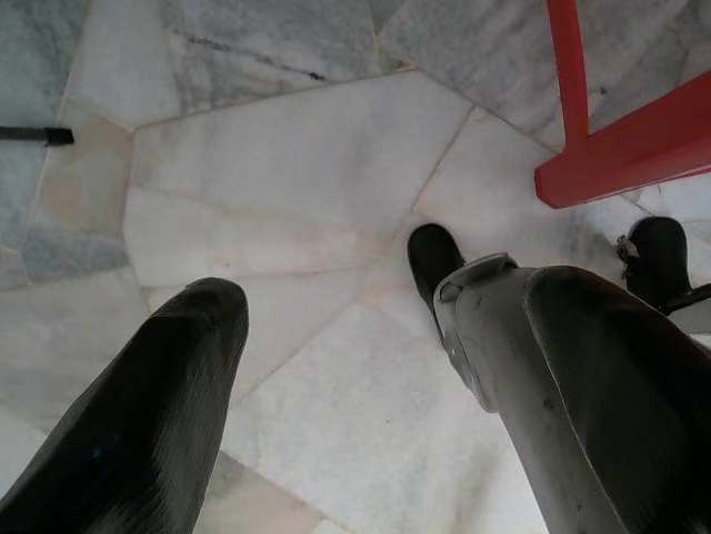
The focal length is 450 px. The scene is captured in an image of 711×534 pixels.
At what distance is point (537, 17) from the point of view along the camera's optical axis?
577mm

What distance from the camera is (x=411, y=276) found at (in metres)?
0.629

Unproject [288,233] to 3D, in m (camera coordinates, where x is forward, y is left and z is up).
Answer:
(0.635, 0.099, 0.052)

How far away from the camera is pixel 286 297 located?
646 millimetres

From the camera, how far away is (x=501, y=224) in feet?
2.009

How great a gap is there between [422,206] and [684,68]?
377mm

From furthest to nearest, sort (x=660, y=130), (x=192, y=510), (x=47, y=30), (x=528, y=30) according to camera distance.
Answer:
(x=47, y=30) > (x=528, y=30) > (x=660, y=130) > (x=192, y=510)

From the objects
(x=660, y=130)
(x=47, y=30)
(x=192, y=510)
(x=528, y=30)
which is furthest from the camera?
(x=47, y=30)

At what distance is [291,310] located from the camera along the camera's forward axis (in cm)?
64.8

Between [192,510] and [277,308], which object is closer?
[192,510]

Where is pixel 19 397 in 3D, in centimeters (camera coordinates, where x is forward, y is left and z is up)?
(70.4, 53.2, -20.0)

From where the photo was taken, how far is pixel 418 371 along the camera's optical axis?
64.3cm

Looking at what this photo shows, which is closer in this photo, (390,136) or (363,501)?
(390,136)

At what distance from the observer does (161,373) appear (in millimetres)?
64

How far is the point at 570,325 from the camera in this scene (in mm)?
84

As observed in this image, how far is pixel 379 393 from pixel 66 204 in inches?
21.07

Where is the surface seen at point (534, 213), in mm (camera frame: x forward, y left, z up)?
(607, -239, 77)

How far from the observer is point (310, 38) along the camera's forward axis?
599 millimetres

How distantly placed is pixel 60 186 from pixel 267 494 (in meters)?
0.552

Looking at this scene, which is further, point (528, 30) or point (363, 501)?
point (363, 501)

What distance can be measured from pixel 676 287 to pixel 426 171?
0.351 metres

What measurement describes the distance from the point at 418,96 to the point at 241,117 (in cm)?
24.3

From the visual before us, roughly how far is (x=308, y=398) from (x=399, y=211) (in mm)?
301
